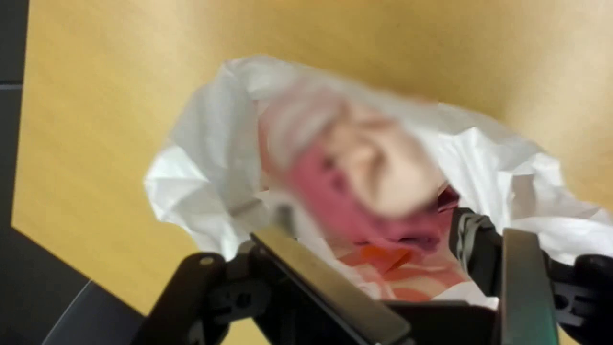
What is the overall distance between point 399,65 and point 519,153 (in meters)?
0.21

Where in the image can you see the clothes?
[319, 192]

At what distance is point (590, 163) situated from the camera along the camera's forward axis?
0.41 metres

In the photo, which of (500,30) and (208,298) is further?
(500,30)

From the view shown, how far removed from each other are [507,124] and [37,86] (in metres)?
0.74

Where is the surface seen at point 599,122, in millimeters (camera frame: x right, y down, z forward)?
(326, -58, 393)

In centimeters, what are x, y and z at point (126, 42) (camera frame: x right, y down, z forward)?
(-27.4, -19.9, 53.0)

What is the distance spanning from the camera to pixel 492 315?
0.09 m

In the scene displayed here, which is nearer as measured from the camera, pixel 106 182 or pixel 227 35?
pixel 227 35

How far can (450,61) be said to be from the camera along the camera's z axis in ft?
1.36

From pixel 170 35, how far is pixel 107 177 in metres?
0.31

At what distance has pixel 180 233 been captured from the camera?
0.67 meters

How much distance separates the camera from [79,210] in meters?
0.72

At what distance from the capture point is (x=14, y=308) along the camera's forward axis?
2.78 m

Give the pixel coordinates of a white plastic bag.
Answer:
[196,124]

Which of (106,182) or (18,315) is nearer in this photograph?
(106,182)

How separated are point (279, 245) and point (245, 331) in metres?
0.70

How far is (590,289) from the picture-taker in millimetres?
111

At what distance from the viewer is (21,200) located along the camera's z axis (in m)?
0.76
